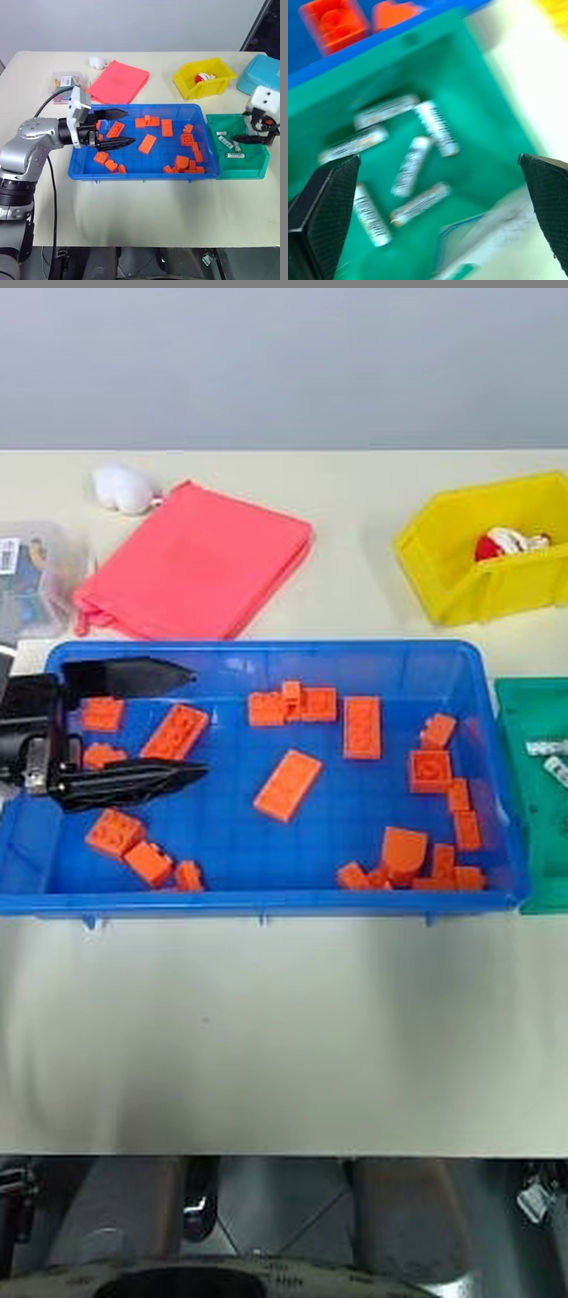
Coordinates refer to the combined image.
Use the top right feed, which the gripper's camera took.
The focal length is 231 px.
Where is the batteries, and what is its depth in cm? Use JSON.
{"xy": [410, 166], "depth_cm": 18.9}
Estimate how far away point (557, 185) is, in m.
0.08
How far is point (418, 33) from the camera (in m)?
0.12
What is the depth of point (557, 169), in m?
0.08
